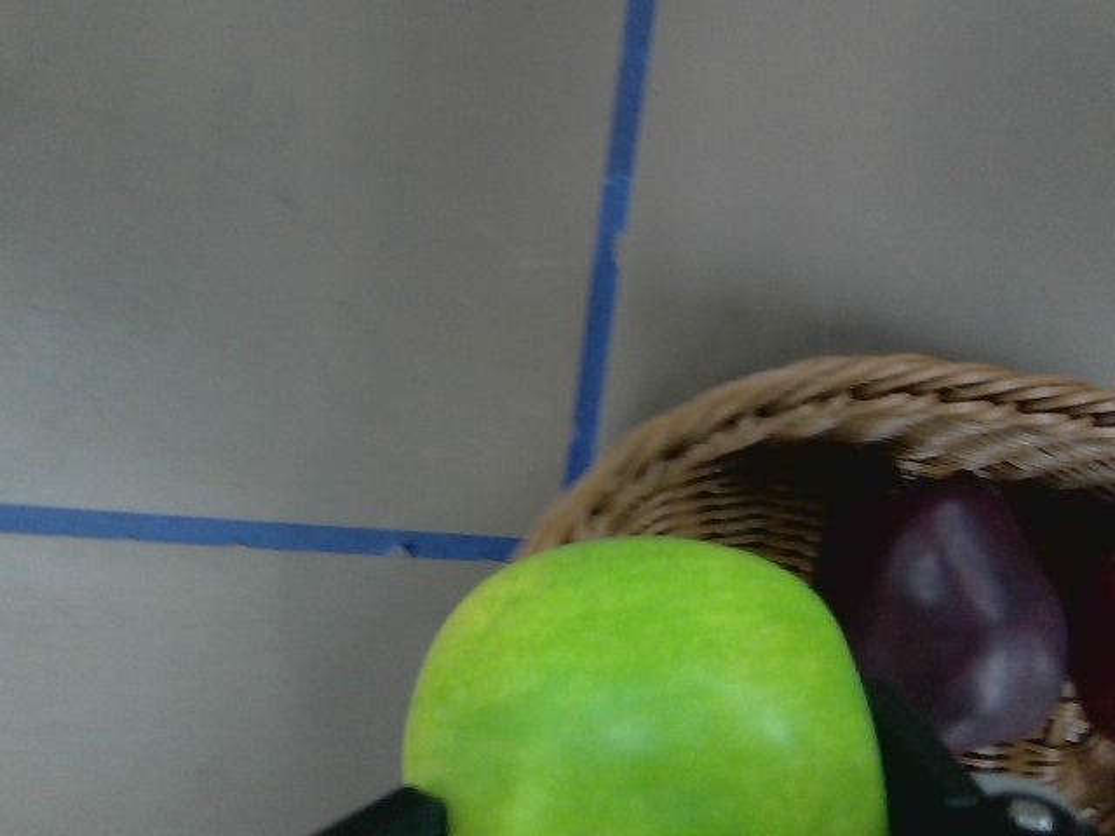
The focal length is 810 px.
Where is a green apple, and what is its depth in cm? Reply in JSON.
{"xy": [629, 687], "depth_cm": 13.3}
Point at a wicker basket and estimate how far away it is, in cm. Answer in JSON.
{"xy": [1016, 434], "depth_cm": 25.9}
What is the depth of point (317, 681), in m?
0.295
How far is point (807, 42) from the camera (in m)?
0.282
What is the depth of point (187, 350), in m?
0.268
